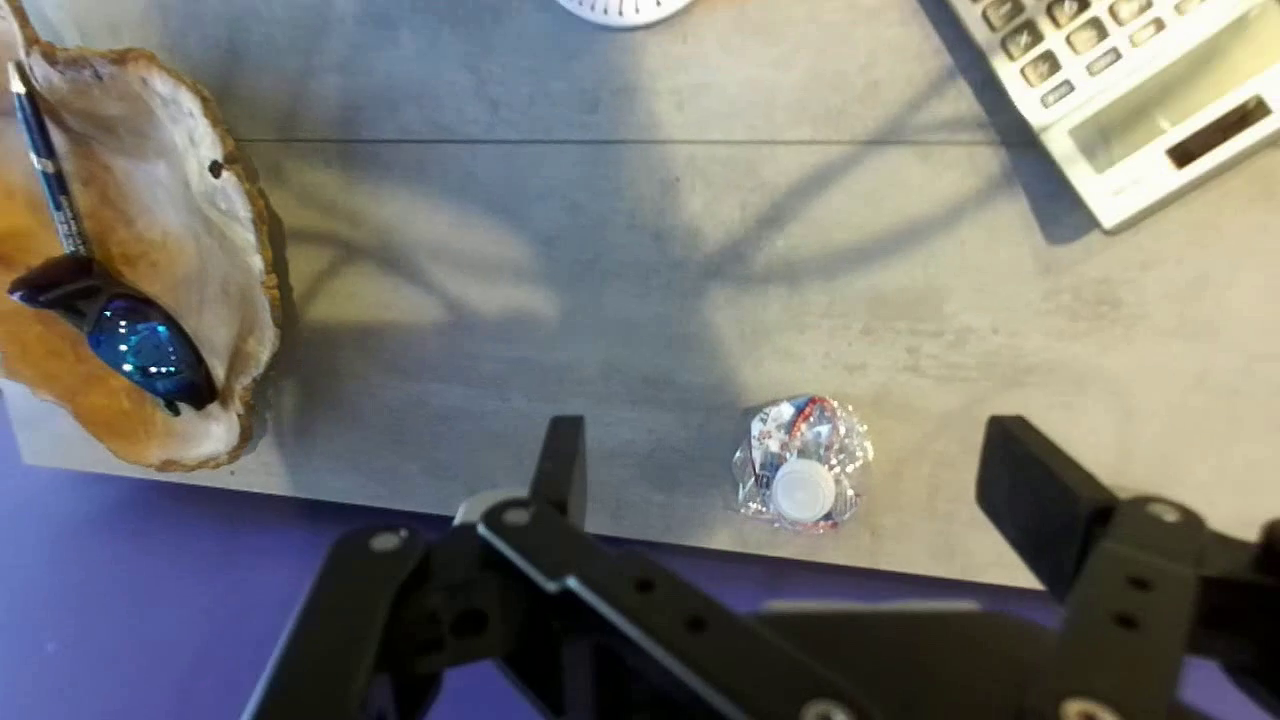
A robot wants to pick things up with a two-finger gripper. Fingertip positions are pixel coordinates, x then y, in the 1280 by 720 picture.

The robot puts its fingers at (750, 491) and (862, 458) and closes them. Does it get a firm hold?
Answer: Yes

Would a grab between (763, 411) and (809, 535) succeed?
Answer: Yes

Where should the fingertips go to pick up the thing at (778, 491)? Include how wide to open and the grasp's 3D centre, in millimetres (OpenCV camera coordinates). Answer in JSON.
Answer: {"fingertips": [[753, 466], [855, 475]], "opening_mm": 50, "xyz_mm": [80, 54, 369]}

